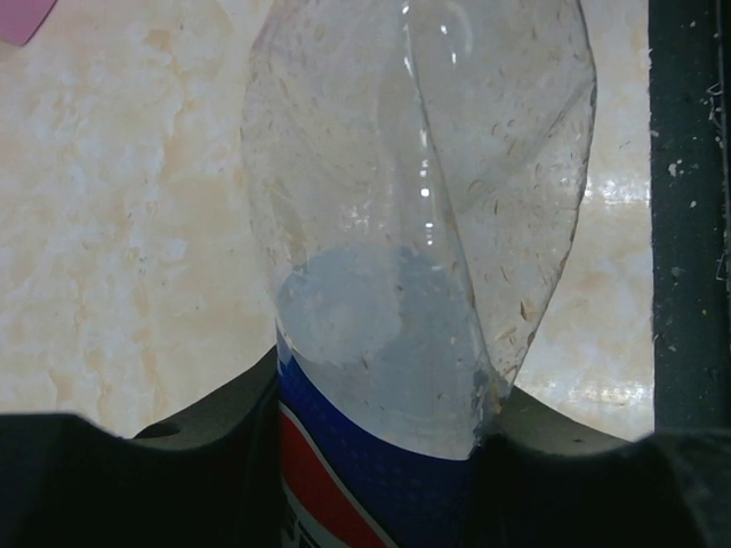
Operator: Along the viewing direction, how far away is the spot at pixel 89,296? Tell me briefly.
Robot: In camera coordinates, the spot at pixel 89,296 has a depth of 28.2 centimetres.
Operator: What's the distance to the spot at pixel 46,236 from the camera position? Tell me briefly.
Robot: The spot at pixel 46,236 lies at roughly 29.5 centimetres from the camera.
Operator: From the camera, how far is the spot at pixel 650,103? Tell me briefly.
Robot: The camera is separated from the spot at pixel 650,103 by 24.5 centimetres.
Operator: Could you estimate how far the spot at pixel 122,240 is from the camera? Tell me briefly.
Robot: The z-distance from the camera to the spot at pixel 122,240 is 28.4 centimetres.
